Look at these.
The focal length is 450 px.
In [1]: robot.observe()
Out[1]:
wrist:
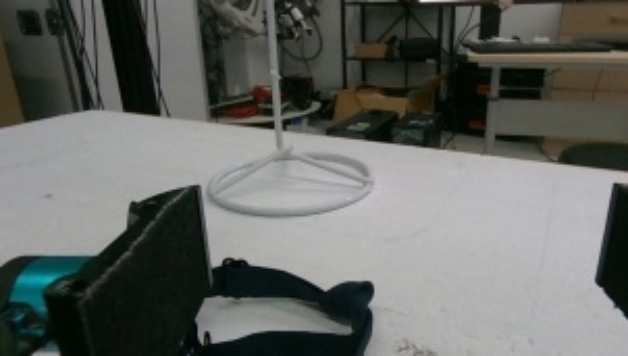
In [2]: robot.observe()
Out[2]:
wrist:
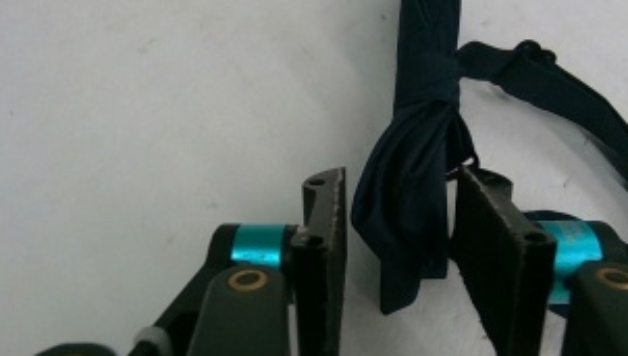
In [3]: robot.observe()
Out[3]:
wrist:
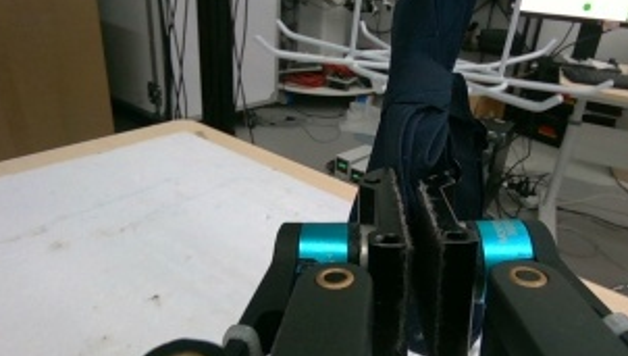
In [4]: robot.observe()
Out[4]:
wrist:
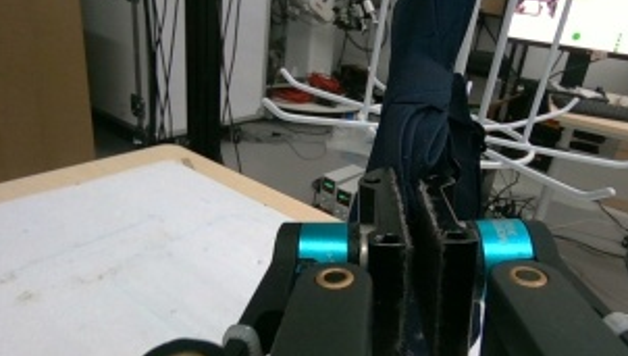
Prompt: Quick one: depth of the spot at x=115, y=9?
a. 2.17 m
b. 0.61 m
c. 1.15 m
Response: a. 2.17 m

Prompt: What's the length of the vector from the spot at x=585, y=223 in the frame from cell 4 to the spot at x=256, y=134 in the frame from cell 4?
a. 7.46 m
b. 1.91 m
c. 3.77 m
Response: b. 1.91 m

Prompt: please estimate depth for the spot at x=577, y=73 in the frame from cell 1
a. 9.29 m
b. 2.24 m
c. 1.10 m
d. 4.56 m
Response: b. 2.24 m

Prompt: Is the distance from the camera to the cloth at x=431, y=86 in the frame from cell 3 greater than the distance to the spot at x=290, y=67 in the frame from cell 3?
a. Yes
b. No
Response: b. No

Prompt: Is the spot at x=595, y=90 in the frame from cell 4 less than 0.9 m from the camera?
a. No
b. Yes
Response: a. No

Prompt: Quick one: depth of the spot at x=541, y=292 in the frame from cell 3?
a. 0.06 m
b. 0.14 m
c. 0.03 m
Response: a. 0.06 m

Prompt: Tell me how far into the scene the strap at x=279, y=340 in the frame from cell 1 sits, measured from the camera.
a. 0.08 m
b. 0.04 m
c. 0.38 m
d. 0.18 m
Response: d. 0.18 m

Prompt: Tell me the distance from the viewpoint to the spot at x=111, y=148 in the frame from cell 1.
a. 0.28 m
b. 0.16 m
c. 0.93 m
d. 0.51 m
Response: d. 0.51 m

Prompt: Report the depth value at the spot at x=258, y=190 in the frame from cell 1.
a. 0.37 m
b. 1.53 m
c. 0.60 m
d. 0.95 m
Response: a. 0.37 m

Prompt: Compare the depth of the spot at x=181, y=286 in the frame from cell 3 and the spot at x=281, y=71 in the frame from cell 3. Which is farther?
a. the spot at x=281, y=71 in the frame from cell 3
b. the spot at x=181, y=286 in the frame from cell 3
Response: a. the spot at x=281, y=71 in the frame from cell 3

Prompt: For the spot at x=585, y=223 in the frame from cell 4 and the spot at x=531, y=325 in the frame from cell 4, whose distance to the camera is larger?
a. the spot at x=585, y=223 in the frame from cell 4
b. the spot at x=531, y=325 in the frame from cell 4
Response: a. the spot at x=585, y=223 in the frame from cell 4

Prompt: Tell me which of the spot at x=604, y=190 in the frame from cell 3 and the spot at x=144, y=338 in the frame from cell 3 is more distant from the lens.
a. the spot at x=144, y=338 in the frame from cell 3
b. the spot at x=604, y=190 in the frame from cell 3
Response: b. the spot at x=604, y=190 in the frame from cell 3

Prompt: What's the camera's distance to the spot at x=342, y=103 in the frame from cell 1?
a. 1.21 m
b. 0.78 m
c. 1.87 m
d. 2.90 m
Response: d. 2.90 m

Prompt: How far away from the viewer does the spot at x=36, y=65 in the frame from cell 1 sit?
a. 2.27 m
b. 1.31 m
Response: a. 2.27 m

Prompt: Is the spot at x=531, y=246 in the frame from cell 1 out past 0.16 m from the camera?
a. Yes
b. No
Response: a. Yes

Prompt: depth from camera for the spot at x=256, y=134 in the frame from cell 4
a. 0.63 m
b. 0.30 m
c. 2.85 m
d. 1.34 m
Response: c. 2.85 m

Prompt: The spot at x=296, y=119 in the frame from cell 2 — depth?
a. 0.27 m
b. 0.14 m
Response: b. 0.14 m

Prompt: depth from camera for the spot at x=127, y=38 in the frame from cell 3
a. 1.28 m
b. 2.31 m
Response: b. 2.31 m

